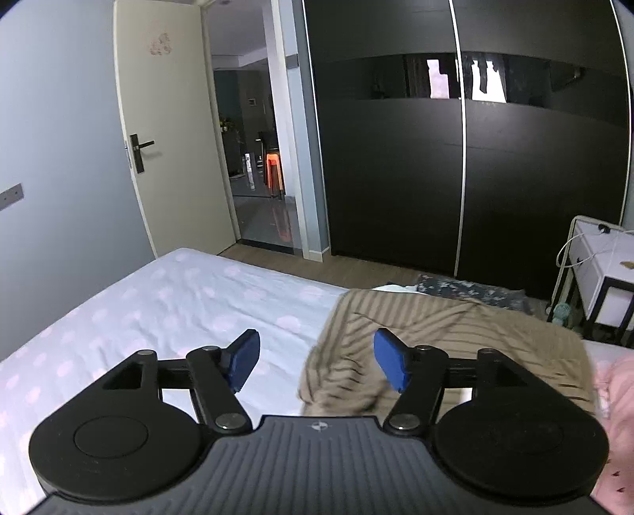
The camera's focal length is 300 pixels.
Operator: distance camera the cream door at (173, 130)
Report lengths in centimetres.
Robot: 151.3 centimetres
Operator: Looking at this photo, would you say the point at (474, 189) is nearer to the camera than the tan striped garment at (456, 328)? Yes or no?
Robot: No
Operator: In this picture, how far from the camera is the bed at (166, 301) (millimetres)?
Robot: 822 millimetres
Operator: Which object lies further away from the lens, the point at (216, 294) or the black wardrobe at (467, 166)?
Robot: The black wardrobe at (467, 166)
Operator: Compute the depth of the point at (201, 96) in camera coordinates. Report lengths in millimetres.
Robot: 1614 millimetres
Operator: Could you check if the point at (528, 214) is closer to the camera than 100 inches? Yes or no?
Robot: Yes
